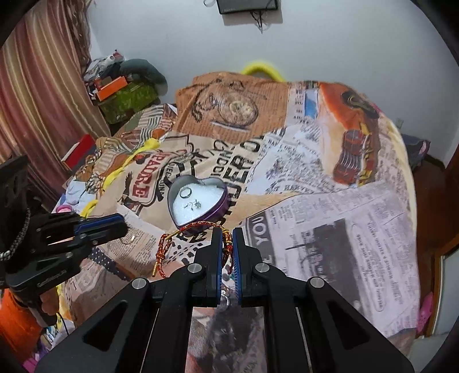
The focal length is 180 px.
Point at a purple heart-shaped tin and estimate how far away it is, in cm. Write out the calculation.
Position in the image: (219, 211)
Endpoints: (167, 204), (228, 193)
Size in pixels = sqrt((228 - 167)^2 + (204 - 193)^2) = 62 px
Physical size ≈ 10.1 cm
Distance from the camera = focal length * physical size / size in pixels = 180 * 10.1 / 62 = 29.3 cm
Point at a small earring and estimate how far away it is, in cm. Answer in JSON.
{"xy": [197, 204], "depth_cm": 27.1}
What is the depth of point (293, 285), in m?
0.067
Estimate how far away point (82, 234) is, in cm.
12.3
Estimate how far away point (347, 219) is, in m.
0.202
